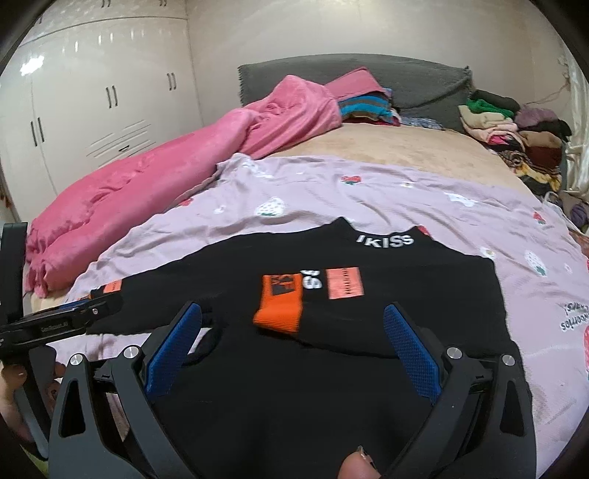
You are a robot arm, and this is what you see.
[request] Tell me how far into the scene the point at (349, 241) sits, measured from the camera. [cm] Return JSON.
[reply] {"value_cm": 34.1}
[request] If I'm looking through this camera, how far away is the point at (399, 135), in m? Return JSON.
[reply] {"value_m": 1.061}
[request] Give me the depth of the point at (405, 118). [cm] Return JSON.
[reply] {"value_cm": 141.6}
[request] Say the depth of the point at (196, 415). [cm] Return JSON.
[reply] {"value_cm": 15.2}
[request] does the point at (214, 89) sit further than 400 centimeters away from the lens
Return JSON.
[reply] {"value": false}
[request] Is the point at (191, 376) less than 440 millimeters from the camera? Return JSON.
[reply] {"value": true}
